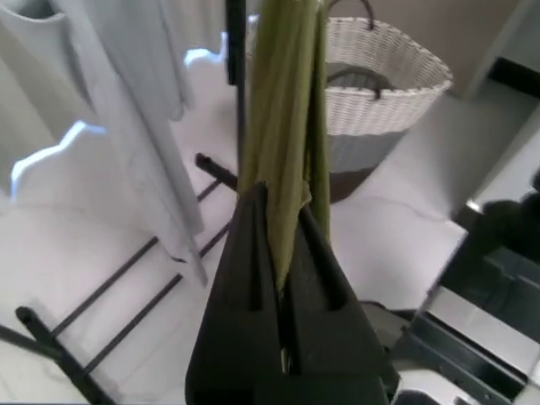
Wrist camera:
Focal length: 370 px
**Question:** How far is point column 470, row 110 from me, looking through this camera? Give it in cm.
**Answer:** 152.9

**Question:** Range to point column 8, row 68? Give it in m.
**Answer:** 1.023

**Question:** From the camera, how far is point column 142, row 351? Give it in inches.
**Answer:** 37.4

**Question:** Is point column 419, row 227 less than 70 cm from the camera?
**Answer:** No.

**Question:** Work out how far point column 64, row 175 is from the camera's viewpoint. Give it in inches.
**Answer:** 49.4

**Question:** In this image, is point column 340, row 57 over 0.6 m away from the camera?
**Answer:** Yes.

